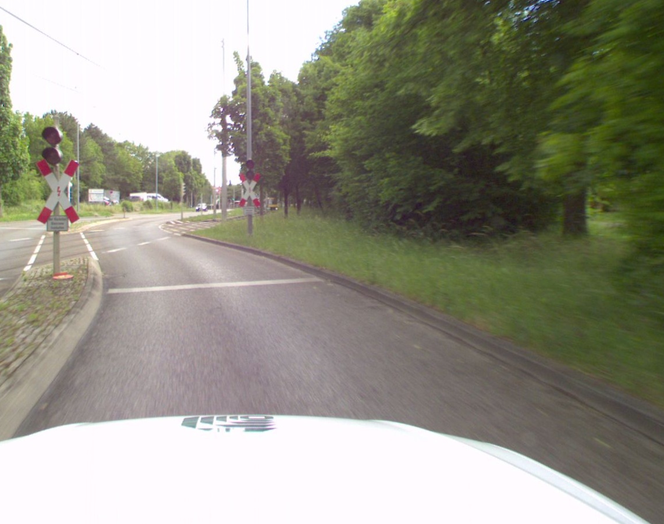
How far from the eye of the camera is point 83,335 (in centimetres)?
632

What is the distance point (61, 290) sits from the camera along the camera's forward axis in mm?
8676

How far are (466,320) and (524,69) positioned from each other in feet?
18.2

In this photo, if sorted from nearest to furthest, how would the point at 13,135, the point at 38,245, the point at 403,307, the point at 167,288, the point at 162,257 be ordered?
the point at 403,307 → the point at 167,288 → the point at 162,257 → the point at 38,245 → the point at 13,135

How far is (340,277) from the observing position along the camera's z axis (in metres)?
10.6

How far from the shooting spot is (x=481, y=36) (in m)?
6.69

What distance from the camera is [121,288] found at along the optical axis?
9.80 meters

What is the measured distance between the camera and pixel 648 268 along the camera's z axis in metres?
7.05

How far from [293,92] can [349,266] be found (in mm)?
27548

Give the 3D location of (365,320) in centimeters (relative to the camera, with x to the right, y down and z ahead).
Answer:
(33, 69, 734)

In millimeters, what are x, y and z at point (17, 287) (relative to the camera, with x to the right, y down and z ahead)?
(-5644, 489, 9321)

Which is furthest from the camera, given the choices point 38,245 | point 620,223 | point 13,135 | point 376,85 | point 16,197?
point 16,197

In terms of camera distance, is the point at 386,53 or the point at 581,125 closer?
the point at 581,125

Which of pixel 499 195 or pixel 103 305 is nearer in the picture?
pixel 103 305

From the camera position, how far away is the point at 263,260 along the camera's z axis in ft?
47.4

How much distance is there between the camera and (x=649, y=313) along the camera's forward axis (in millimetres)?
6198

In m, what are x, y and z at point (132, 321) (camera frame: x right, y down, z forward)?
(-2.62, 0.77, 7.09)

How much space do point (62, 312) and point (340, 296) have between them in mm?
4160

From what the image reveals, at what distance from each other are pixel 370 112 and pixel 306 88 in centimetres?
2315

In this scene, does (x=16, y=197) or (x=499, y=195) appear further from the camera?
(x=16, y=197)

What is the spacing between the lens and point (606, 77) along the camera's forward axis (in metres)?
4.53

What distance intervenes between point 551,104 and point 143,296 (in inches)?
252

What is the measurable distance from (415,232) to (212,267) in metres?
7.86
